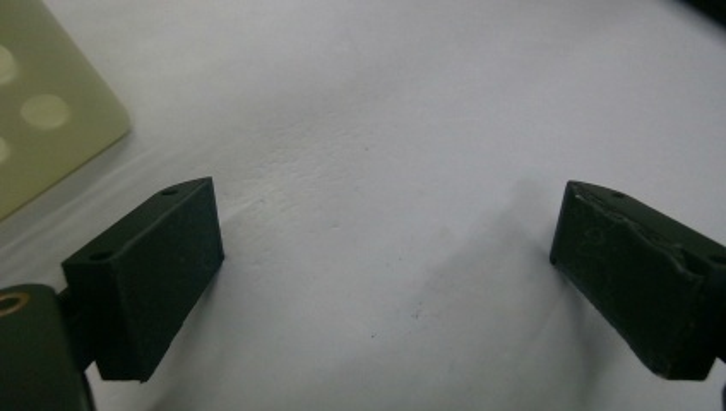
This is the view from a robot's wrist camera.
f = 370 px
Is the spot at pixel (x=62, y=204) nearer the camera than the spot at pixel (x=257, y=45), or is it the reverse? the spot at pixel (x=62, y=204)
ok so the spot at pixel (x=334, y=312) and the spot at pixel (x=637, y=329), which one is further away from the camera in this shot the spot at pixel (x=334, y=312)
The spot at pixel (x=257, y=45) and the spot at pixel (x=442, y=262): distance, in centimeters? 9.9 centimetres
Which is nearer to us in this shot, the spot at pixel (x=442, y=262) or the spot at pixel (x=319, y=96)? the spot at pixel (x=442, y=262)
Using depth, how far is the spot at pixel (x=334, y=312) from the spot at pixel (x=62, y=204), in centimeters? 8.4 centimetres
